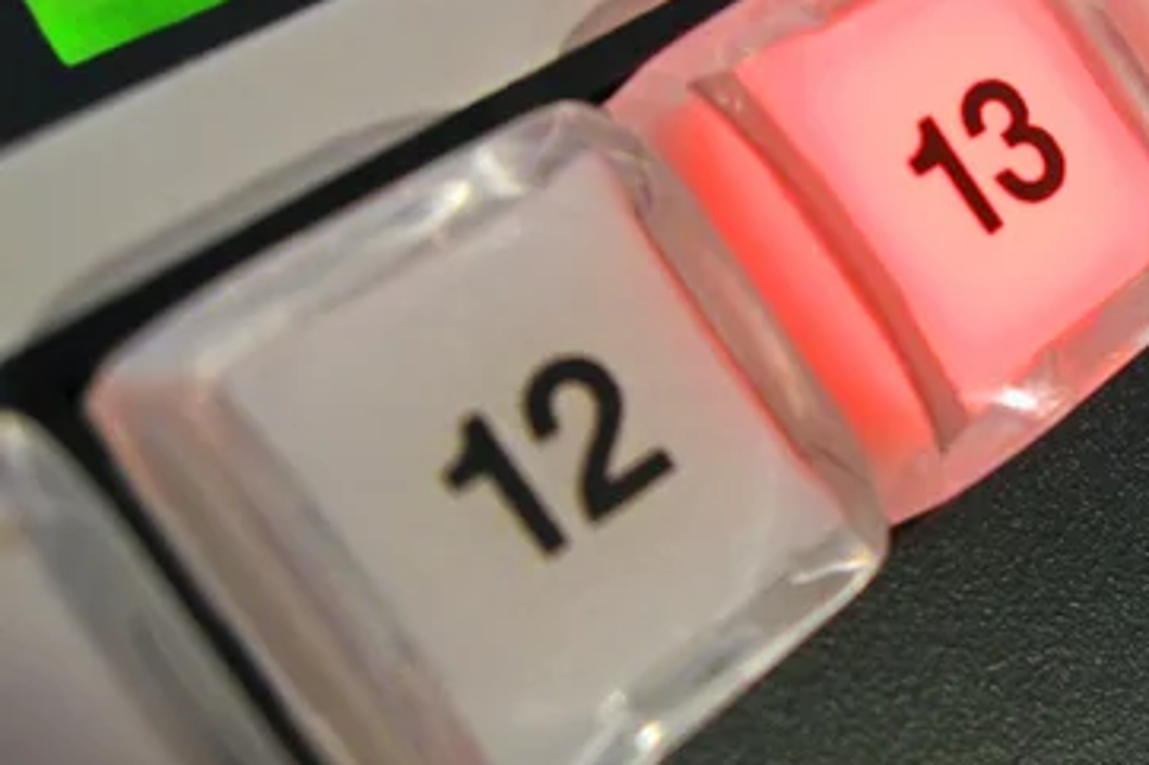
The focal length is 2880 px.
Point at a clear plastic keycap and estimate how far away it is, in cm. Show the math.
Location: (496, 487)
Edge pixels: (255, 265), (725, 703)
Apparent size = √((725 - 255)² + (703 - 265)²) = 642 px
Real size ≈ 1.8 cm
Distance from the camera = focal length · real size / apparent size = 2880 · 1.8 / 642 = 8.1 cm
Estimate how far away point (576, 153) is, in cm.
8.4
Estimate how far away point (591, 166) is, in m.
0.084
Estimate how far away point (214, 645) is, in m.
0.079
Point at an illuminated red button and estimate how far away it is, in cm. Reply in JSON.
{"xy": [934, 185], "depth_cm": 8.9}
